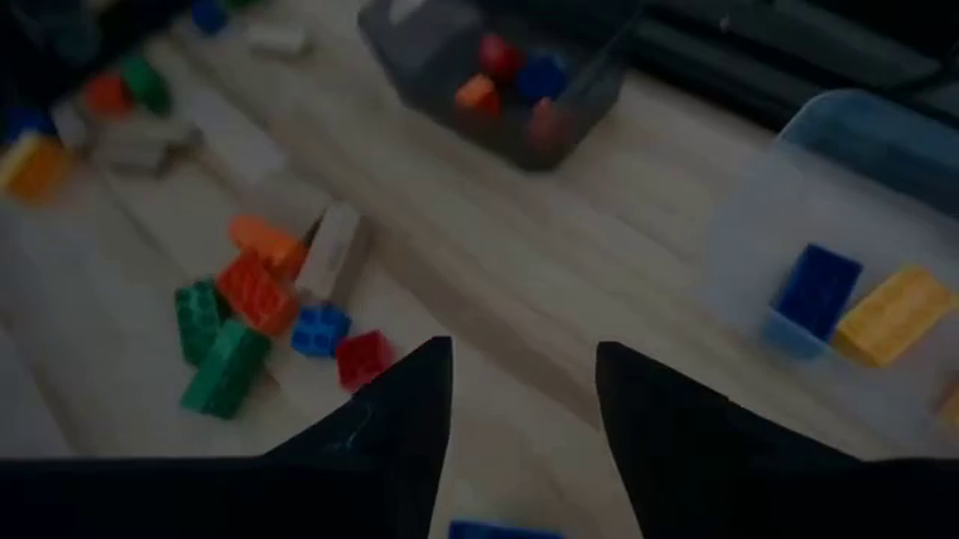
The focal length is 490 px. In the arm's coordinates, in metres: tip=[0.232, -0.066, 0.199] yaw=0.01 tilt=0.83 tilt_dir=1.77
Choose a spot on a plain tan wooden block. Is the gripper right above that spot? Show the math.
Plain tan wooden block: pixel (340, 241)
Spot straight below the gripper: (571, 450)
Offset right in the image: about -0.161 m
Offset up in the image: about 0.149 m
Image right, in the arm's axes = (cos(yaw), sin(yaw)) = (cos(0.01), sin(0.01)) = (1.000, 0.010)
Image up, in the arm's axes = (-sin(yaw), cos(yaw)) = (-0.010, 1.000)
Move = offset right * image right + offset up * image up = -0.161 * (1.000, 0.010) + 0.149 * (-0.010, 1.000) = (-0.162, 0.147) m
Goal = tip + move = (0.232, -0.066) + (-0.162, 0.147) = (0.070, 0.081) m
Distance to move = sqrt((-0.162)^2 + 0.147^2) = 0.219 m
Lined up (within 0.02 m)? 0.219 >= 0.02, so no
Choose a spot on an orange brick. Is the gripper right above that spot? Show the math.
Orange brick: pixel (477, 98)
Spot straight below the gripper: (571, 450)
Offset right in the image: about -0.054 m
Offset up in the image: about 0.263 m
Image right, in the arm's axes = (cos(yaw), sin(yaw)) = (cos(0.01), sin(0.01)) = (1.000, 0.010)
Image up, in the arm's axes = (-sin(yaw), cos(yaw)) = (-0.010, 1.000)
Move = offset right * image right + offset up * image up = -0.054 * (1.000, 0.010) + 0.263 * (-0.010, 1.000) = (-0.057, 0.262) m
Goal = tip + move = (0.232, -0.066) + (-0.057, 0.262) = (0.175, 0.196) m
Distance to move = sqrt((-0.057)^2 + 0.262^2) = 0.268 m
Lined up (within 0.02 m)? 0.268 >= 0.02, so no
